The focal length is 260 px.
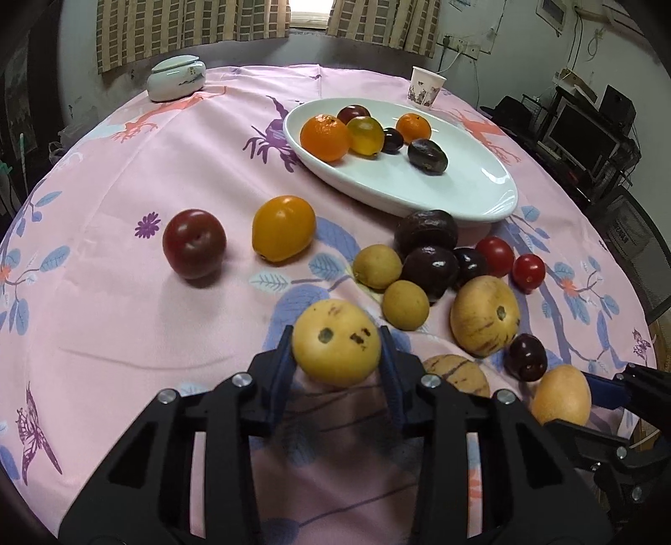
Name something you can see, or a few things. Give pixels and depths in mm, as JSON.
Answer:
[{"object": "spotted yellow fruit", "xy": [336, 350], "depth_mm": 92}, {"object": "orange fruit", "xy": [283, 229], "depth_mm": 143}, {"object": "lidded white pot", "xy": [178, 78], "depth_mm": 335}, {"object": "dark red plum", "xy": [194, 244], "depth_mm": 125}, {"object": "white plate", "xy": [461, 185], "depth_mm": 247}, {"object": "paper cup", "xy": [426, 87], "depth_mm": 394}]

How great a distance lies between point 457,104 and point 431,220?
575mm

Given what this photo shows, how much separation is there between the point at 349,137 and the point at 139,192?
0.671 feet

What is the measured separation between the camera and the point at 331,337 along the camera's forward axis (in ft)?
0.310

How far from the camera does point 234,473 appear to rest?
41mm

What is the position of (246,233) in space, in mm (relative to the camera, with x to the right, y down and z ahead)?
(-61, -22, 169)

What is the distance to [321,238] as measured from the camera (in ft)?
0.566

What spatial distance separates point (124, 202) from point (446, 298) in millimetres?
279

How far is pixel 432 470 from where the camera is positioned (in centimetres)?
4.3

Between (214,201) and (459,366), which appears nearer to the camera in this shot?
(459,366)

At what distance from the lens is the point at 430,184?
234 millimetres

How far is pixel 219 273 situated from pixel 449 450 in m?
0.147

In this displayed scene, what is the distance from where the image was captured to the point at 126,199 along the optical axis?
17.5 centimetres

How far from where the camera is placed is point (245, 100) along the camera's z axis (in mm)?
343

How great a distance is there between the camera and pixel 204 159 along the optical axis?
0.718 ft

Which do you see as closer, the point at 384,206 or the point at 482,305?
the point at 482,305

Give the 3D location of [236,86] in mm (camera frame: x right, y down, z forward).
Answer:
(-195, -353, 391)

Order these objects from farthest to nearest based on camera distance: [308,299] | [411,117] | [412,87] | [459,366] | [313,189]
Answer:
[412,87] > [411,117] > [313,189] > [308,299] > [459,366]
